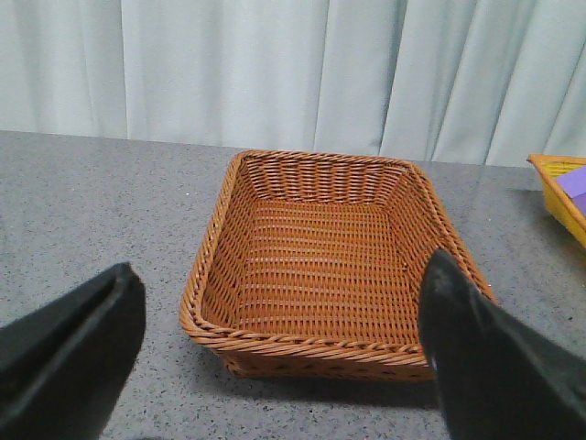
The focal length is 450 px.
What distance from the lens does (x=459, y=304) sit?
9.0 cm

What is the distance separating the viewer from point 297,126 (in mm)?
763

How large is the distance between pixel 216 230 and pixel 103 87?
430 millimetres

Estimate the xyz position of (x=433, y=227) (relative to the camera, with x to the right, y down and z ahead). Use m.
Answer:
(0.145, 0.029, 0.468)

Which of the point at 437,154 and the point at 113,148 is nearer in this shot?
the point at 113,148

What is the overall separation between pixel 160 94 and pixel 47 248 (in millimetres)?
335

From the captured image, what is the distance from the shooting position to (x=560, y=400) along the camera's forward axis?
0.06 metres

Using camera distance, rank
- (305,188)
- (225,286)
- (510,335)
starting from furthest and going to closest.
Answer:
(305,188) > (225,286) > (510,335)

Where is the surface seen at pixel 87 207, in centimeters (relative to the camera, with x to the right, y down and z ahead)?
(-25.6, 1.0, 56.1)

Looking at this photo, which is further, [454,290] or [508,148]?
[508,148]

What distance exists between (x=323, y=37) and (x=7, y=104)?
0.52 meters

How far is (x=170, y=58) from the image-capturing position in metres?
0.70

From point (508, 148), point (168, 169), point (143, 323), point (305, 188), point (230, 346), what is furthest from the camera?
point (508, 148)

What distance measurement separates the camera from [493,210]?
64.1cm

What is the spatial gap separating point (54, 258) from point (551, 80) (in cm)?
75.0

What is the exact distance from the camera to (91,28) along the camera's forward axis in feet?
2.21

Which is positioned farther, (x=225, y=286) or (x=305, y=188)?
(x=305, y=188)

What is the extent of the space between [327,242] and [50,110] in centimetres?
52.6

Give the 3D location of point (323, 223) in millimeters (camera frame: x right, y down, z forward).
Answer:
(37, 29, 553)

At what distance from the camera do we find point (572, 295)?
48.0 centimetres

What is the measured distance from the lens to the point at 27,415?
2.53 inches

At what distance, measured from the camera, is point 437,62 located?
27.85 inches

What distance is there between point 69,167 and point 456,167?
24.33 inches
